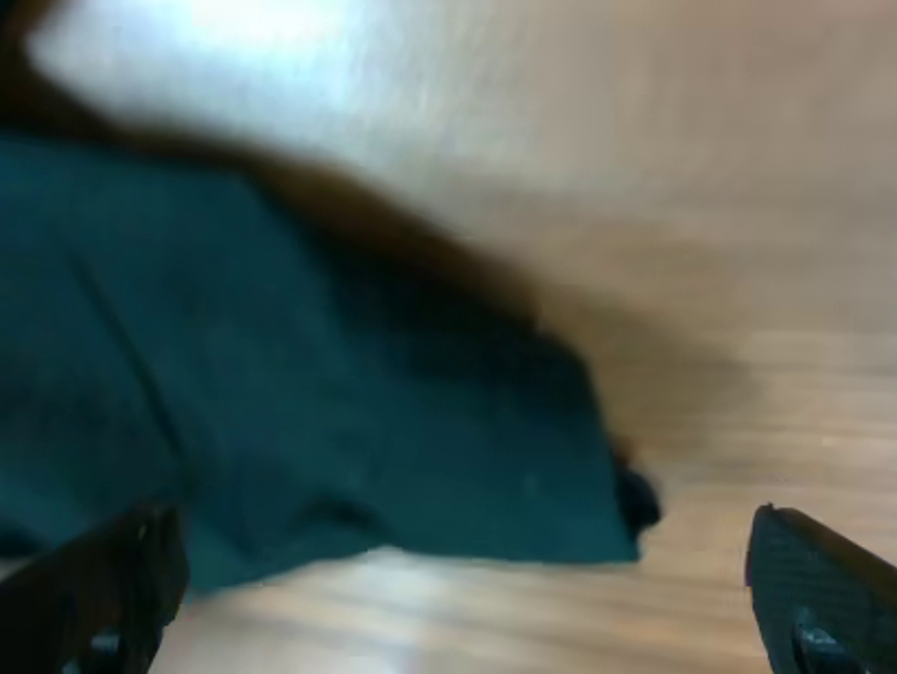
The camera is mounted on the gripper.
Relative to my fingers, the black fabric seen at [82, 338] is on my left.
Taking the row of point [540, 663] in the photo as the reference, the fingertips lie above it.
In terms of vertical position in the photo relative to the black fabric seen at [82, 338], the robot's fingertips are further down.
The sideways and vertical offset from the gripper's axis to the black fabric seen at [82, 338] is 13.8 cm left and 5.3 cm down.
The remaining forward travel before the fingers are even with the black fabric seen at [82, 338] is 14.7 cm.
